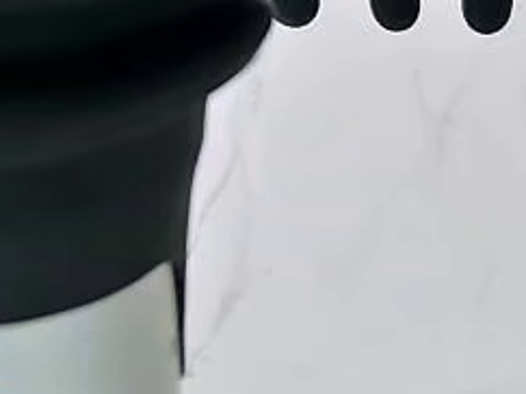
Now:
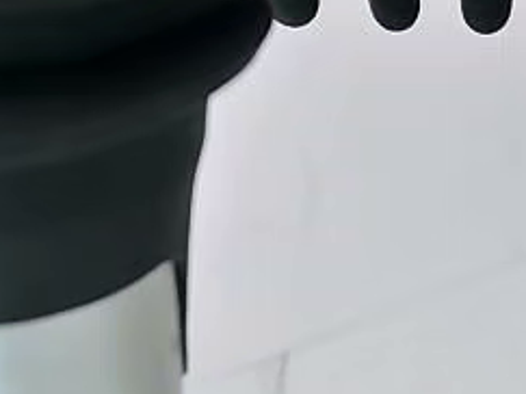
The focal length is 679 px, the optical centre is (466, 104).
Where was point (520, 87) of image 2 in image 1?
out of view
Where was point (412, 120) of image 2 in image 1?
out of view
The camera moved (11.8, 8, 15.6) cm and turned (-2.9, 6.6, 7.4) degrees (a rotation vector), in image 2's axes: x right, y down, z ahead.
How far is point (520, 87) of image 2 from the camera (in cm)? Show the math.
Match in image 1: out of view, so can't triangulate
Depth ≈ 69.9 cm
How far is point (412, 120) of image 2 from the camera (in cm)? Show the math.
Match in image 1: out of view, so can't triangulate
Depth ≈ 73.3 cm
